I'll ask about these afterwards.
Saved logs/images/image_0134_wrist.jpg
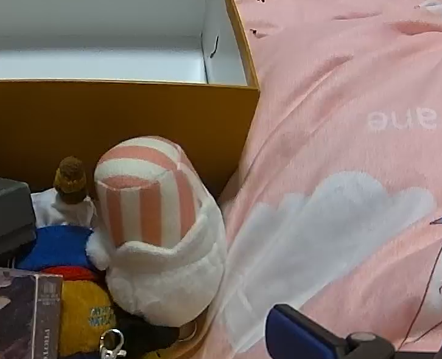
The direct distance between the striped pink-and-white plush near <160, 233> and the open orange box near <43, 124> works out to 114 millimetres.
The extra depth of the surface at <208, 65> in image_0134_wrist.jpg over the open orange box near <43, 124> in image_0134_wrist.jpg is 161 millimetres.
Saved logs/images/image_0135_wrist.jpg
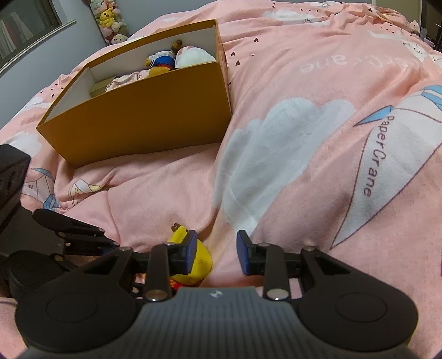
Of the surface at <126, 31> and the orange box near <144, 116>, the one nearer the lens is the orange box near <144, 116>.
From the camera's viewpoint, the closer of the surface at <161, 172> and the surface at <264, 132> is the surface at <264, 132>.
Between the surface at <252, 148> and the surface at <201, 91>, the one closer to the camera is the surface at <252, 148>.
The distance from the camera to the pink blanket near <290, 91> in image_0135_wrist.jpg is 160 millimetres.
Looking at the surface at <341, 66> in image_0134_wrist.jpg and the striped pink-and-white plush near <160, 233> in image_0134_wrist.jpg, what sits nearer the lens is the striped pink-and-white plush near <160, 233> in image_0134_wrist.jpg.
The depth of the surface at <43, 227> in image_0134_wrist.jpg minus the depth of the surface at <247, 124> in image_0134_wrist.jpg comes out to -46 millimetres.
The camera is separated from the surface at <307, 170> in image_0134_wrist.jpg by 274 millimetres.
